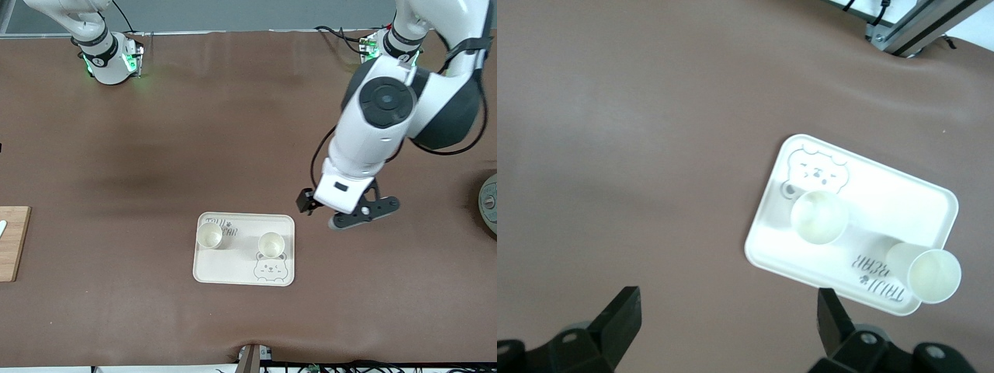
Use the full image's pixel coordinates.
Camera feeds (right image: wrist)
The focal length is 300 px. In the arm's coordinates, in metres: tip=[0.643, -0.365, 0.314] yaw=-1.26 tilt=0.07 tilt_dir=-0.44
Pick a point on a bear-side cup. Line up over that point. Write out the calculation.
Bear-side cup: pixel (817, 217)
Going straight down, the gripper lands at: (732, 221)
Error right in the picture ~ 0.137 m
Error up in the picture ~ 0.004 m
Picture right, in the arm's axes = (cos(yaw), sin(yaw)) = (cos(-1.26), sin(-1.26)) = (0.306, -0.952)
Picture up, in the arm's axes = (-sin(yaw), cos(yaw)) = (0.952, 0.306)
Move = error right * picture right + error up * picture up = 0.137 * (0.306, -0.952) + 0.004 * (0.952, 0.306) = (0.046, -0.129) m
Target = tip + move = (0.643, -0.365) + (0.046, -0.129) = (0.689, -0.494) m
Distance to move = sqrt(0.046**2 + (-0.129)**2) = 0.137 m
Lined up already (within 0.02 m)? 0.137 >= 0.02, so no
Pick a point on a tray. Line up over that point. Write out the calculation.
Tray: pixel (885, 202)
Going straight down, the gripper lands at: (732, 221)
Error right in the picture ~ 0.249 m
Error up in the picture ~ 0.026 m
Picture right, in the arm's axes = (cos(yaw), sin(yaw)) = (cos(-1.26), sin(-1.26)) = (0.306, -0.952)
Picture up, in the arm's axes = (-sin(yaw), cos(yaw)) = (0.952, 0.306)
Move = error right * picture right + error up * picture up = 0.249 * (0.306, -0.952) + 0.026 * (0.952, 0.306) = (0.101, -0.229) m
Target = tip + move = (0.643, -0.365) + (0.101, -0.229) = (0.744, -0.594) m
Distance to move = sqrt(0.101**2 + (-0.229)**2) = 0.250 m
Lined up already (within 0.02 m)? 0.250 >= 0.02, so no
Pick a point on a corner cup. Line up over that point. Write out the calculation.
Corner cup: pixel (931, 274)
Going straight down, the gripper lands at: (732, 221)
Error right in the picture ~ 0.301 m
Error up in the picture ~ -0.082 m
Picture right, in the arm's axes = (cos(yaw), sin(yaw)) = (cos(-1.26), sin(-1.26)) = (0.306, -0.952)
Picture up, in the arm's axes = (-sin(yaw), cos(yaw)) = (0.952, 0.306)
Move = error right * picture right + error up * picture up = 0.301 * (0.306, -0.952) + (-0.082) * (0.952, 0.306) = (0.014, -0.312) m
Target = tip + move = (0.643, -0.365) + (0.014, -0.312) = (0.657, -0.677) m
Distance to move = sqrt(0.014**2 + (-0.312)**2) = 0.312 m
Lined up already (within 0.02 m)? 0.312 >= 0.02, so no
